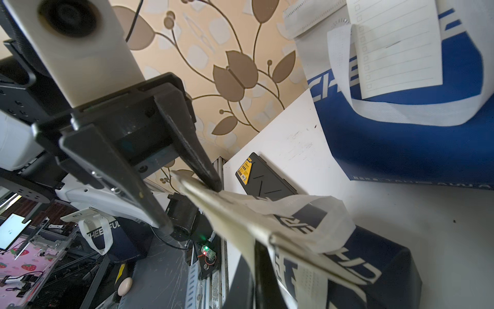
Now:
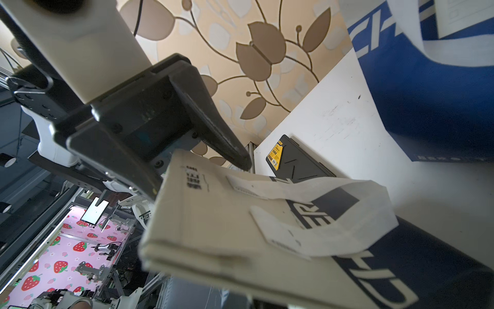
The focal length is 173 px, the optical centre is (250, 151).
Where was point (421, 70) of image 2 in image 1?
[353, 117]
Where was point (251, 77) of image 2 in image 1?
[225, 97]
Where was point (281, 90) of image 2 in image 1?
[252, 112]
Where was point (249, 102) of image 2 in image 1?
[221, 119]
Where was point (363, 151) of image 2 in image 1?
[317, 171]
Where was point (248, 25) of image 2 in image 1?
[226, 52]
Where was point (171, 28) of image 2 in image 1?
[150, 41]
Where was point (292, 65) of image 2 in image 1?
[262, 91]
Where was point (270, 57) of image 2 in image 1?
[244, 82]
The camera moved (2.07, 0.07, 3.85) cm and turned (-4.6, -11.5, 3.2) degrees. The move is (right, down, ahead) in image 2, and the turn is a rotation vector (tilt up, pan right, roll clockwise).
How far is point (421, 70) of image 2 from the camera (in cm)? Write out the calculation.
Same point in image 1: (353, 117)
Lens distortion: small, but non-square pixels can throw off triangulation
Depth by eye ≈ 16.2 cm
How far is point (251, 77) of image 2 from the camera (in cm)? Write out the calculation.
Same point in image 1: (225, 97)
Lens distortion: small, but non-square pixels can throw off triangulation
Depth by eye ≈ 59.7 cm
